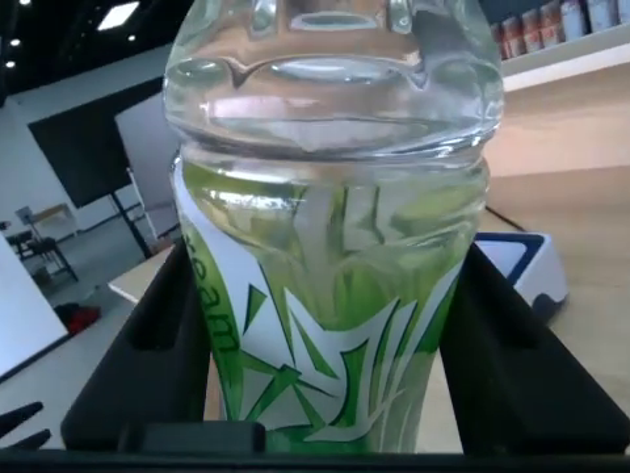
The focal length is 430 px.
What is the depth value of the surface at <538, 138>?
0.656 meters
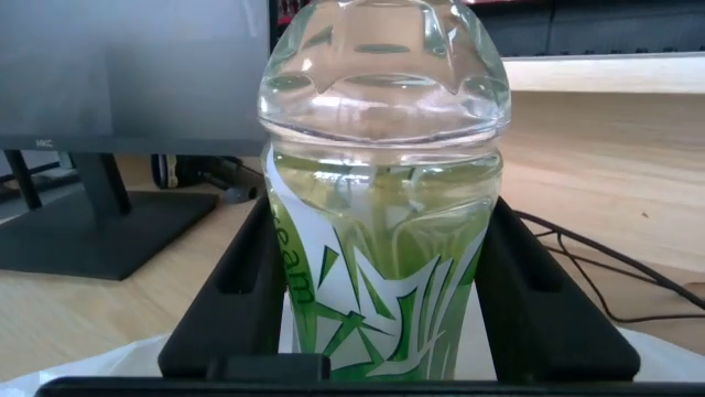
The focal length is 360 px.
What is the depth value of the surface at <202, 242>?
0.386 meters
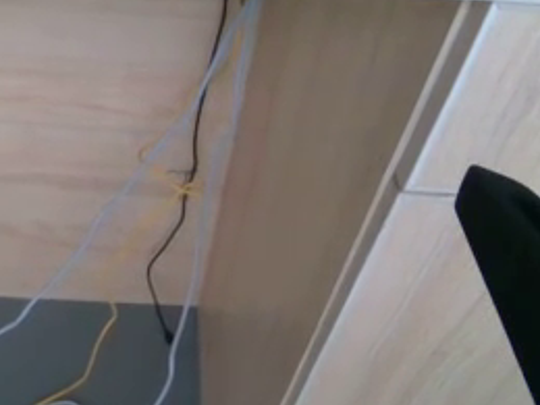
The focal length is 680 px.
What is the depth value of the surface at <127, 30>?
0.903 meters
